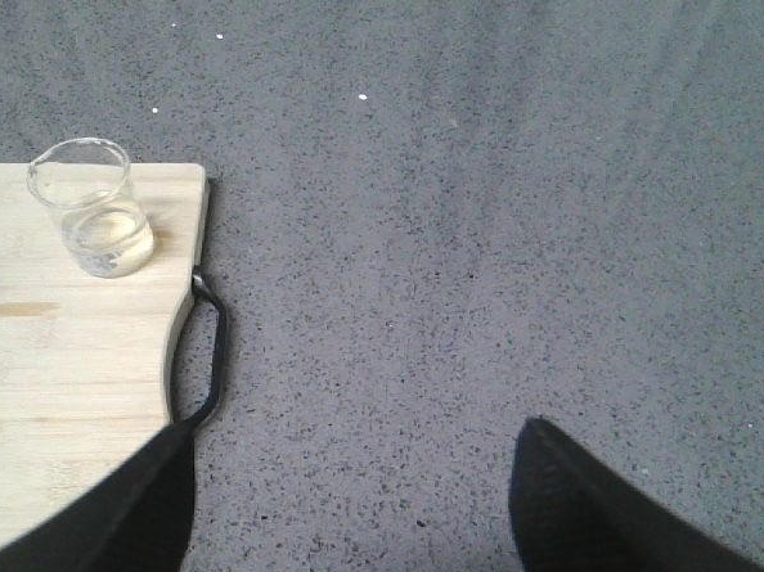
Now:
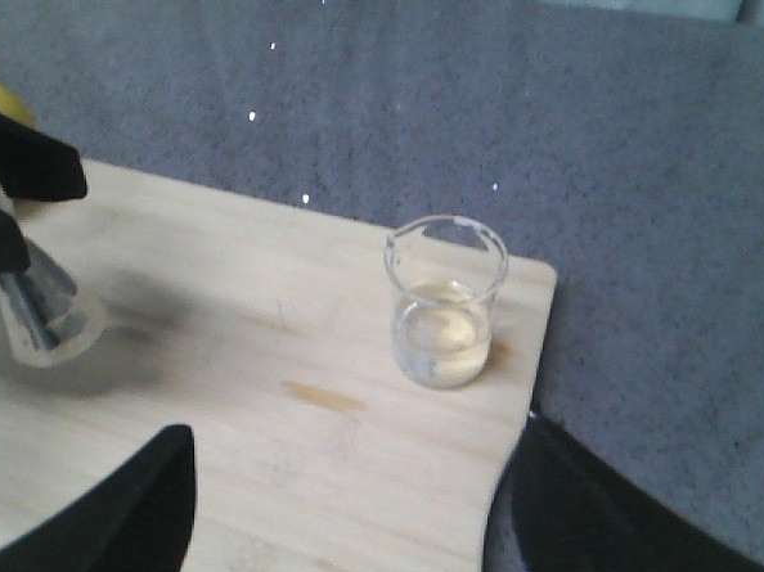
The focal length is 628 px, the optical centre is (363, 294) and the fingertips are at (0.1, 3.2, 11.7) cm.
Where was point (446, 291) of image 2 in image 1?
[100, 200]
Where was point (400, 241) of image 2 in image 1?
[41, 169]
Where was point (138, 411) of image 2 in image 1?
out of view
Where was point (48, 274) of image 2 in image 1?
out of view
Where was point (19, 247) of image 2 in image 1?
out of view
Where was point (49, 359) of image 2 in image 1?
out of view
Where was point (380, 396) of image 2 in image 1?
[69, 295]
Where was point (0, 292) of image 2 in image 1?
out of view
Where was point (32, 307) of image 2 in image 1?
out of view
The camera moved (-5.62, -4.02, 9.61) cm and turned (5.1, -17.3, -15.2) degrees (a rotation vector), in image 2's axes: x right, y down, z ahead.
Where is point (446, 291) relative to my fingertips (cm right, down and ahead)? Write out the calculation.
Match in image 1: (100, 200)
Lens distortion: small
Corrected for the turn = (100, 200) rotated by (-5.1, 17.3, 15.2) degrees = (327, 224)
Disparity in x = 327 - 446 = -119 px
Pixels from centre = 327 - 363 = -36 px
Depth = (focal length * move right - pixels from centre * move ahead) / disparity = (628 * (-5.62) - (-36) * 9.61) / (-119) = (-3529.36 - (-345.96)) / (-119) = -3183.4 / (-119) = 26.8 cm
Right of the camera = (x - centre x) * depth / focal length = (446 - 363) * 26.8 / 628 = 3.5 cm
Down from the camera = (y - centre y) * depth / focal length = (291 - 294) * 26.8 / 628 = -0.1 cm
Offset = (right, down, depth) - fingertips = (3.5, -0.1, 26.8) - (0.1, 3.2, 11.7) = (3.4, -3.3, 15.1) cm
Would the fingertips close on that exact spot? no
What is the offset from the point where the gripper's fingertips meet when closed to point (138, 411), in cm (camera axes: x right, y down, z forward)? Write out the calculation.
Match in image 1: out of view, so can't triangulate
Depth by eye ≈ 27.6 cm
Right of the camera = (x - centre x) * depth / focal length = (138 - 363) * 27.6 / 628 = -9.9 cm
Down from the camera = (y - centre y) * depth / focal length = (411 - 294) * 27.6 / 628 = 5.1 cm
Offset = (right, down, depth) - fingertips = (-9.9, 5.1, 27.6) - (0.1, 3.2, 11.7) = (-10.0, 1.9, 15.9) cm
Would the fingertips close on that exact spot? no
